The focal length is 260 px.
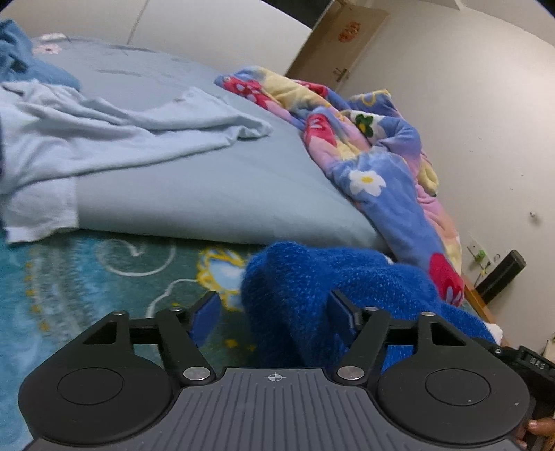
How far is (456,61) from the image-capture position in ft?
4.60

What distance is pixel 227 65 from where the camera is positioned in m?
1.32

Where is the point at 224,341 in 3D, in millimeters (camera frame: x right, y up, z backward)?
(-40, -85, -197)

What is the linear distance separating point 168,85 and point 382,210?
1.688 feet

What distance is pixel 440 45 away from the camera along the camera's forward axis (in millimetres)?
1495

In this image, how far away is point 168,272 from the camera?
0.22m

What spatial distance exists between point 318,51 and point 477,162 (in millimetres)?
2348

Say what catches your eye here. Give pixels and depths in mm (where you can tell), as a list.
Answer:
- fuzzy royal-blue sweater (312, 277)
- light blue sheet (207, 194): 268 mm
- flowered fleece blanket (375, 162): 475 mm
- pale blue garment (103, 138): 220 mm

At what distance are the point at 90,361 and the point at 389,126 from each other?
3.038ft

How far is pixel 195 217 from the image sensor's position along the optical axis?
0.25 m

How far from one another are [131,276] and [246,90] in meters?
0.83

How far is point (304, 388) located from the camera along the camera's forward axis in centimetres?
5.6

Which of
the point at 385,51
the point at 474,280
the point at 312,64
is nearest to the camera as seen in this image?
the point at 474,280

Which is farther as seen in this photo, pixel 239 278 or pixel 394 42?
pixel 394 42

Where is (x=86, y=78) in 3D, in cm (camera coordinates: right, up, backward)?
(-36.3, 30.5, -32.8)

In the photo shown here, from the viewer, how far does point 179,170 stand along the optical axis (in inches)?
10.62

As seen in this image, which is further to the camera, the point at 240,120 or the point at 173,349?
the point at 240,120

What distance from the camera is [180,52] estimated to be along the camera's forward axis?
3.749 ft
